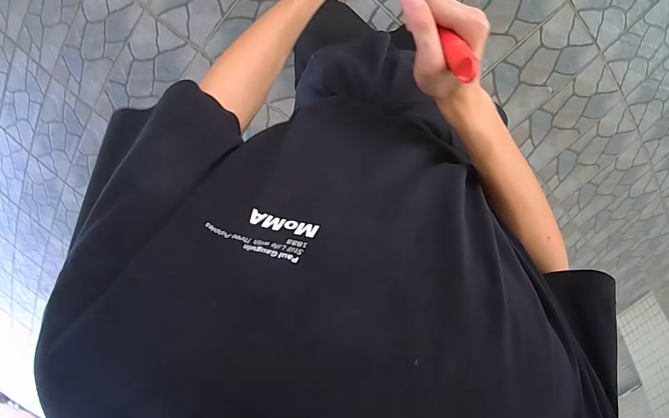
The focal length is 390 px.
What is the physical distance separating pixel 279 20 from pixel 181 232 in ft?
0.90

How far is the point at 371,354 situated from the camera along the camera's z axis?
0.18 meters

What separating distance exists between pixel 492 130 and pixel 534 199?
3.57 inches

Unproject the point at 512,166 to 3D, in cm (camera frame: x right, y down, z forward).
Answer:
(17.9, -4.0, 35.6)

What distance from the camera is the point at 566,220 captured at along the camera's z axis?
1.93 meters

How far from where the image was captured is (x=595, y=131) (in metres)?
1.55

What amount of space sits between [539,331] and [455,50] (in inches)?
8.85

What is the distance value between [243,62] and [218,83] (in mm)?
35

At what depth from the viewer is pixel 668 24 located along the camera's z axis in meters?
1.14

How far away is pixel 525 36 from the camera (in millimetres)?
1299

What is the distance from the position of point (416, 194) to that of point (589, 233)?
226.1 centimetres

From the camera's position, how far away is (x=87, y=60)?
1.36 m

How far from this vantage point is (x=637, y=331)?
2.32 m

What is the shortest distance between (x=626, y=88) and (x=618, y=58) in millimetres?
180

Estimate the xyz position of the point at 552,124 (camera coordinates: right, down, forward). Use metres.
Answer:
(1.013, -0.372, 1.542)

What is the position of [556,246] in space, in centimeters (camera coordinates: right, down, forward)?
(24.2, 4.7, 37.2)

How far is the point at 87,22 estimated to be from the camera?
1.24 m

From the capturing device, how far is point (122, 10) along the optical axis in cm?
123.7
